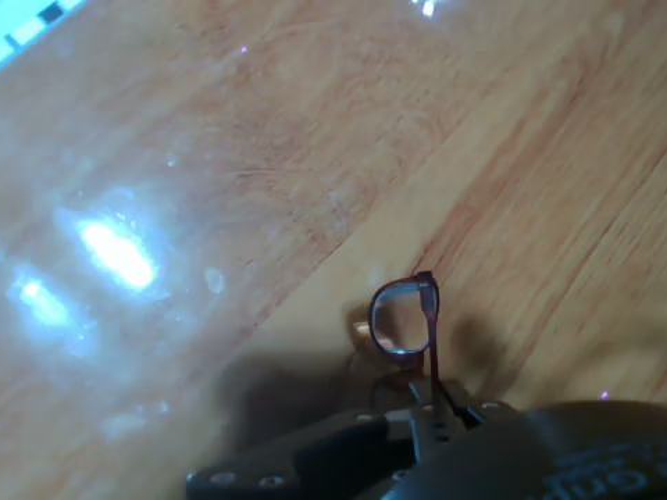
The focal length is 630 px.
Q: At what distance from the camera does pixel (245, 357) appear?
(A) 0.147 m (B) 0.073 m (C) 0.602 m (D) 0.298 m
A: (D)
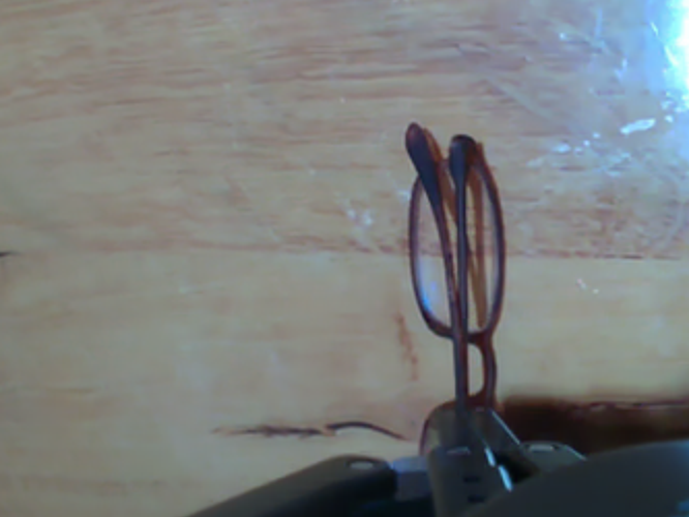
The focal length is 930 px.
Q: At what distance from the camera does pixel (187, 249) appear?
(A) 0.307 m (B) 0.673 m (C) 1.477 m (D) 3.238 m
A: (A)
